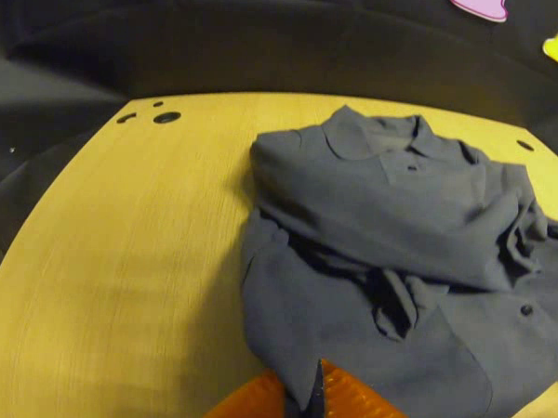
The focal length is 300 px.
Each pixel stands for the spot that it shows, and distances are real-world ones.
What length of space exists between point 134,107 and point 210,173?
358 mm

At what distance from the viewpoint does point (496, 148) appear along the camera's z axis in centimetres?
52.7

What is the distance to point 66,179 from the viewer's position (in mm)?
392

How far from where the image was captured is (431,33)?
0.444m

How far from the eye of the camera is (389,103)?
24.78 inches

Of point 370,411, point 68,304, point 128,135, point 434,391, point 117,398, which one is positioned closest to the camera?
point 370,411

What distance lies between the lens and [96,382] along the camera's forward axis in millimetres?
176

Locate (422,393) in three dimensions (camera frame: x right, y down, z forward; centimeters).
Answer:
(9.4, 13.9, 14.6)

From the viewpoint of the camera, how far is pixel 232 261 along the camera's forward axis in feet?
0.935

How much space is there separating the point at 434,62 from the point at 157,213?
0.623 m

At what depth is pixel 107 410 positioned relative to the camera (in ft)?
0.517

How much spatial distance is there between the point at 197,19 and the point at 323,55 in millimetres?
259

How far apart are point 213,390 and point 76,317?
156 millimetres

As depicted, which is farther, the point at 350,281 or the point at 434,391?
the point at 350,281

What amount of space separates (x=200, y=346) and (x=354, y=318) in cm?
12.8

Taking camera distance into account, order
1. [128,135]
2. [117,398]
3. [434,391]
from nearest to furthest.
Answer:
[434,391] < [117,398] < [128,135]

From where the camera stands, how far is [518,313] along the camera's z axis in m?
0.193

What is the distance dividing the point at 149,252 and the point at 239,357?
15.6 cm

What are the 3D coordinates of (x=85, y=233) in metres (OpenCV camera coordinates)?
(-0.236, 0.028, 0.306)

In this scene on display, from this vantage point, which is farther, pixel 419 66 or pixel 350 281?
pixel 419 66

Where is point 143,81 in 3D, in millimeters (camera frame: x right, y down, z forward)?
(-297, -319, 547)

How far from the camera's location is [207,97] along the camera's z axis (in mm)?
613

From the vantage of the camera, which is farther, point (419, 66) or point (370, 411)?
point (419, 66)
